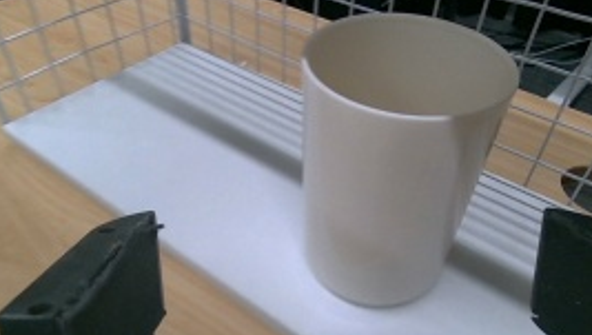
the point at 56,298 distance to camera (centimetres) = 6.2
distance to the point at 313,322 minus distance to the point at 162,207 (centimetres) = -5.4
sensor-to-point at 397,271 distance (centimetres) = 18.6
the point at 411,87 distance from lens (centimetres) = 20.1
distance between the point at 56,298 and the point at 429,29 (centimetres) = 16.5
